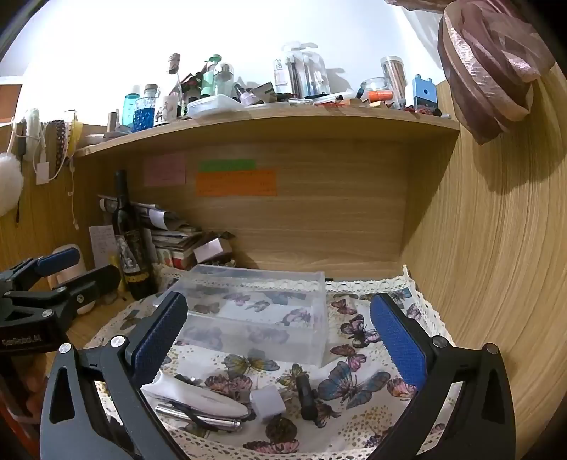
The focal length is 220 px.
Q1. Using depth, how far is the spot at pixel (223, 312) from the spot at pixel (219, 164) in cm? Number only.
A1. 34.3

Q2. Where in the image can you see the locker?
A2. Locker not visible

Q3. Quick one: depth of the small white cube charger in cm? Number only.
A3. 18.3

